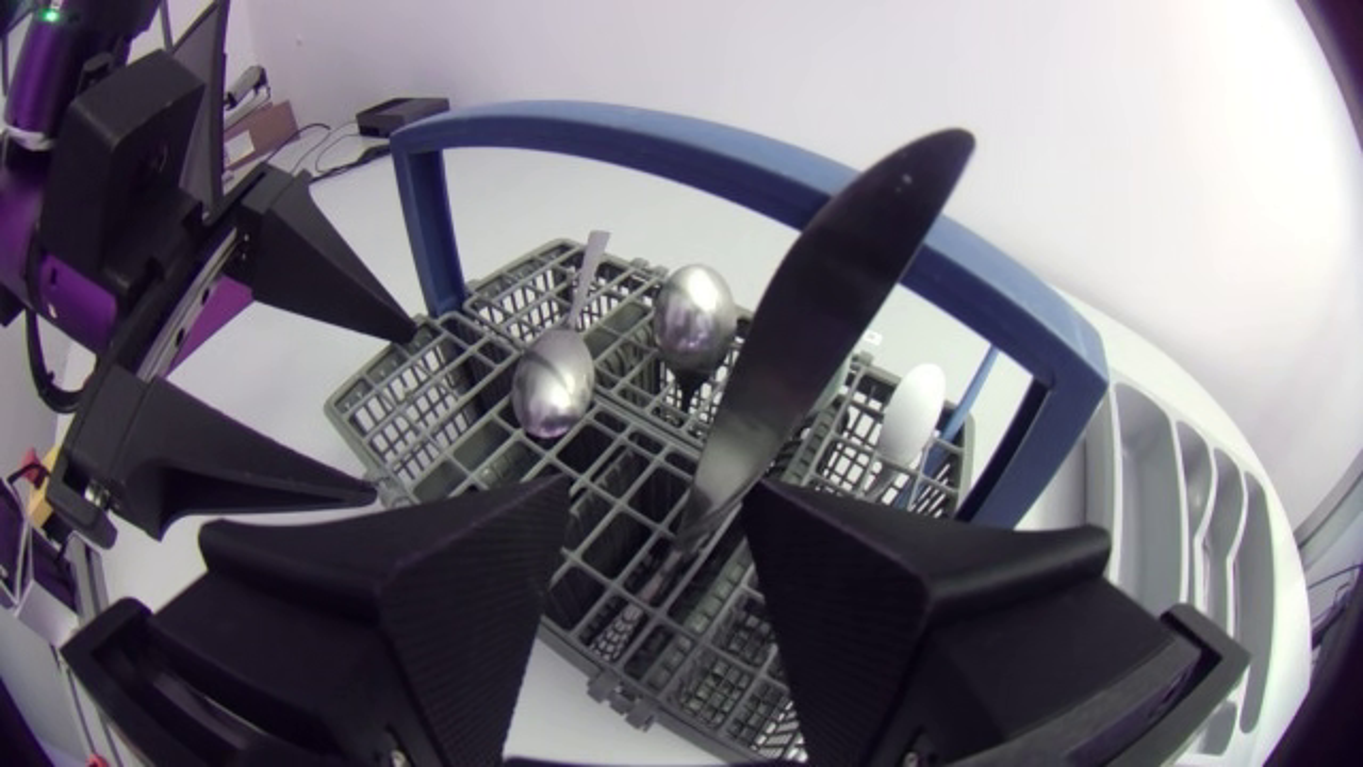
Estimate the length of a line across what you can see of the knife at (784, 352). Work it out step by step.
Real size ≈ 1.6 cm
Opposite edges: (748, 328), (828, 382)
Apparent size = √((828 - 748)² + (382 - 328)²) = 97 px
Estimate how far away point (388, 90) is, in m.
0.971
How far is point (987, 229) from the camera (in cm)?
49.3
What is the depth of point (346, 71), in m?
1.020
